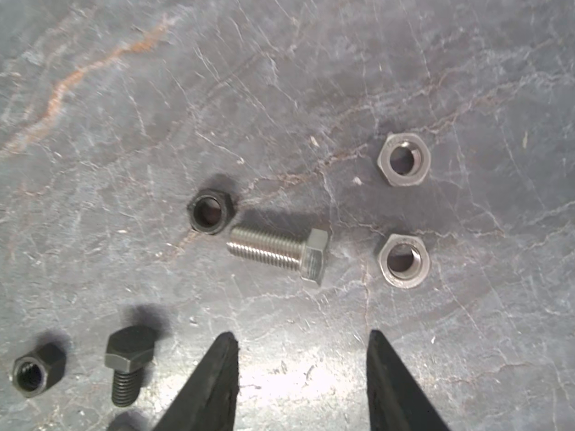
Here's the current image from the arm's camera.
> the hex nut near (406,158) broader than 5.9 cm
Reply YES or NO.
NO.
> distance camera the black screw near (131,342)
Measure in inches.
Looks like 6.2 in.
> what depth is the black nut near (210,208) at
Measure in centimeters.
Roughly 16.5 cm from the viewpoint.
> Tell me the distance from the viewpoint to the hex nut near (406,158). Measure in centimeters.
The depth is 16.0 cm.
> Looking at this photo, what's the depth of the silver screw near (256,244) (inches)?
Its depth is about 6.0 in.
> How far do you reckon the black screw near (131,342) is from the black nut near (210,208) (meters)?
My estimate is 0.074 m.
